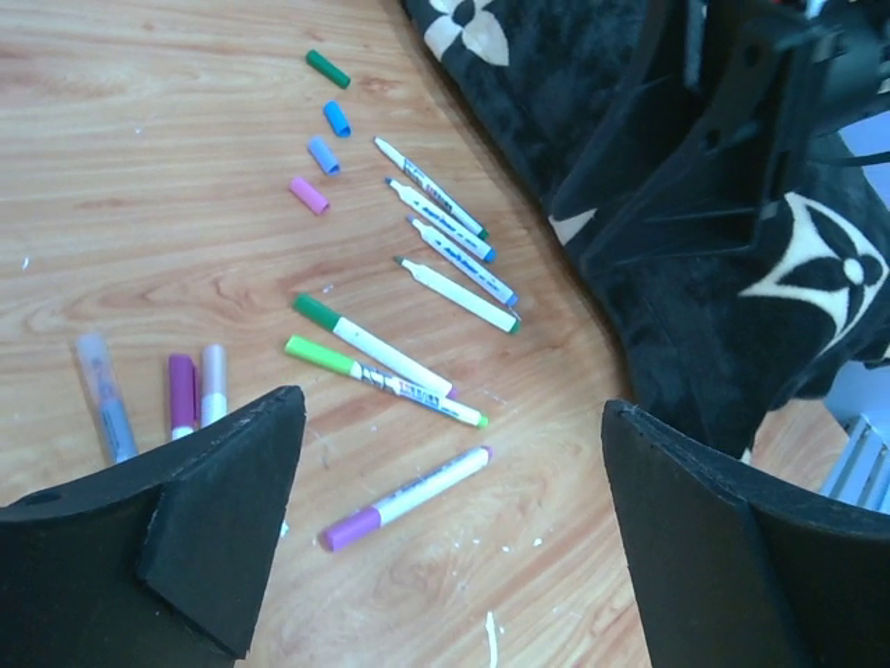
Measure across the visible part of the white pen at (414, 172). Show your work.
Real size: about 12.9 cm
Endpoints: (375, 137), (485, 237)
Apparent size = sqrt((485 - 375)^2 + (237 - 137)^2) = 149 px
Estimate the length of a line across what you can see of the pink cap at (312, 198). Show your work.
Real size: about 3.1 cm
Endpoints: (293, 181), (325, 210)
Apparent size = sqrt((325 - 293)^2 + (210 - 181)^2) = 43 px
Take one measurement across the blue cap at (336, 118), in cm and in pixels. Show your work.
Real size: about 3.4 cm
Endpoints: (328, 102), (346, 136)
Apparent size = sqrt((346 - 328)^2 + (136 - 102)^2) = 38 px
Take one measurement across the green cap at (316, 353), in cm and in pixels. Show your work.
Real size: about 4.1 cm
Endpoints: (286, 342), (350, 367)
Apparent size = sqrt((350 - 286)^2 + (367 - 342)^2) = 69 px
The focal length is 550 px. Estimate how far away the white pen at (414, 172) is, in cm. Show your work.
Depth = focal length * real size / apparent size = 550 * 12.9 / 149 = 47.6 cm
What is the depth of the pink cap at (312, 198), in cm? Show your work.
Depth = focal length * real size / apparent size = 550 * 3.1 / 43 = 39.7 cm
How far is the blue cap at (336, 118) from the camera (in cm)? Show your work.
Depth = focal length * real size / apparent size = 550 * 3.4 / 38 = 49.2 cm
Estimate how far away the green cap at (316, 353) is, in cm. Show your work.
Depth = focal length * real size / apparent size = 550 * 4.1 / 69 = 32.7 cm
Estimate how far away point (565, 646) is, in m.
0.33
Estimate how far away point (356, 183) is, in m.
0.44
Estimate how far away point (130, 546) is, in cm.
7.2
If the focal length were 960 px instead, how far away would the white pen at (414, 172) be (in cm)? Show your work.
Depth = focal length * real size / apparent size = 960 * 12.9 / 149 = 83.1 cm
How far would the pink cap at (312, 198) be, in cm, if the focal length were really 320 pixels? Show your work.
Depth = focal length * real size / apparent size = 320 * 3.1 / 43 = 23.1 cm
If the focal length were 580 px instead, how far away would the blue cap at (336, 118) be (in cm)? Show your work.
Depth = focal length * real size / apparent size = 580 * 3.4 / 38 = 51.9 cm
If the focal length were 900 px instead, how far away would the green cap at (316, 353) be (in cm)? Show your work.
Depth = focal length * real size / apparent size = 900 * 4.1 / 69 = 53.5 cm
